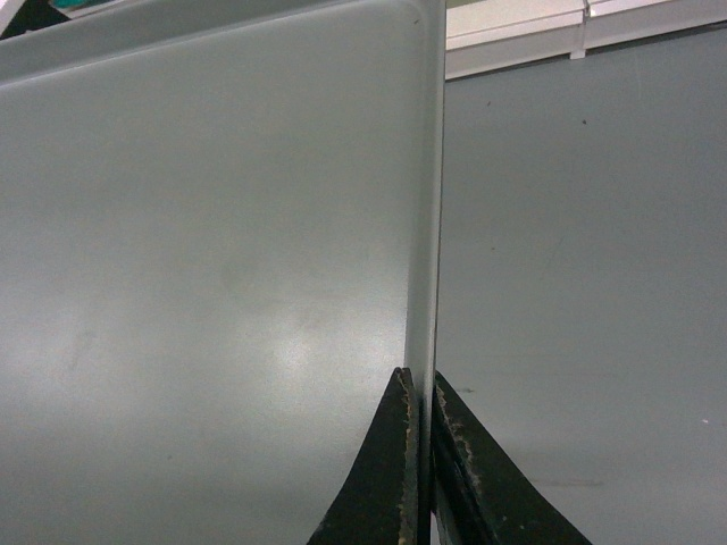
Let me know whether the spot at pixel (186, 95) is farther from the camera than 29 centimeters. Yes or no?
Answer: no
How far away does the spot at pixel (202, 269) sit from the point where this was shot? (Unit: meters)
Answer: It's roughly 0.137 meters from the lens.
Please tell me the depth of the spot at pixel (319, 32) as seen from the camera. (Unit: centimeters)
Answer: Close to 16.8 centimeters.
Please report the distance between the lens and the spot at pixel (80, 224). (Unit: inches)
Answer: Roughly 6.4 inches.
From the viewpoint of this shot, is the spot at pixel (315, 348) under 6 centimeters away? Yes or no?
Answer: no
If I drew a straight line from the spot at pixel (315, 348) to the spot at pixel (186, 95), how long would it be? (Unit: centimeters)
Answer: The distance is about 12.3 centimeters.
